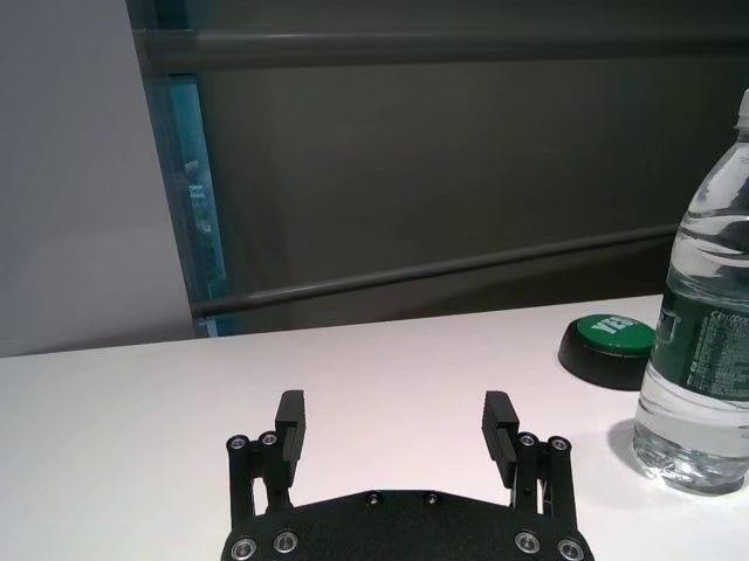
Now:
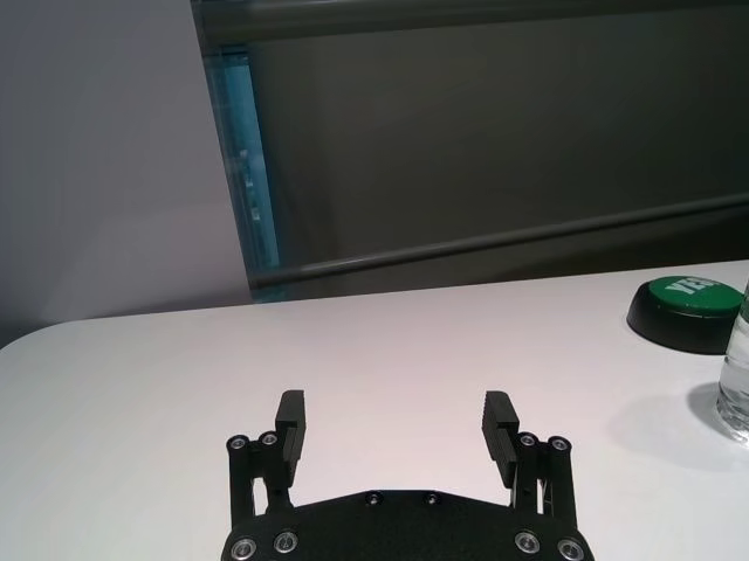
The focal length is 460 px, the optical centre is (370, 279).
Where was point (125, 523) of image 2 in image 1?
out of view
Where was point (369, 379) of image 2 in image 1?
[212, 442]
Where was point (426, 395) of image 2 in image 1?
hidden
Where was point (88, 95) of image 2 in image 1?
out of view
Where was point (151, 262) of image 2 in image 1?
out of view
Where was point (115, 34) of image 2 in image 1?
out of view
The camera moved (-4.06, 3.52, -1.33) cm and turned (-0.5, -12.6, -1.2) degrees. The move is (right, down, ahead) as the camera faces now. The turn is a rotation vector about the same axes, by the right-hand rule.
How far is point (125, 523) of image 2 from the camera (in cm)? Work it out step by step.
Match in image 1: out of view, so can't triangulate
Depth by eye ≈ 25.2 cm
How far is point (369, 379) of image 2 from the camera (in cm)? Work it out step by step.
Match in image 1: (212, 442)
Lens distortion: small
Without the rotation = (212, 442) rotated by (0.5, 12.6, 1.2) degrees = (316, 427)
Shift in x = 316 - 369 = -53 px
Pixels from centre = 316 - 370 = -54 px
Depth = (focal length · move right - pixels from centre · move ahead) / shift = (460 · (-4.06) - (-54) · (-1.33)) / (-53) = (-1867.6 - 71.82) / (-53) = -1939.42 / (-53) = 36.6 cm
